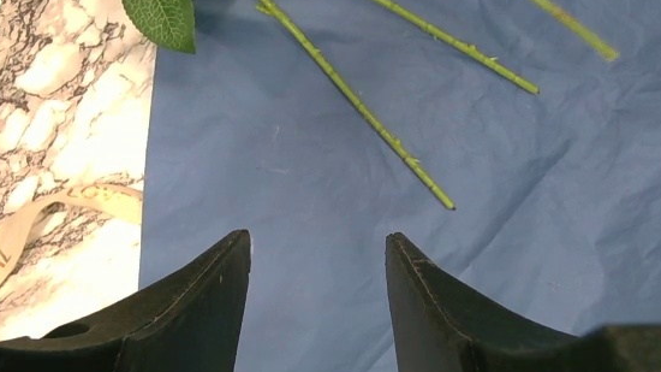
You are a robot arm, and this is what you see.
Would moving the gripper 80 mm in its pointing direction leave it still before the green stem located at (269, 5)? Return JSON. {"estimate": true}
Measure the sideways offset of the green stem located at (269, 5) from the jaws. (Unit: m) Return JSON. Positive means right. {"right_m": -0.035}
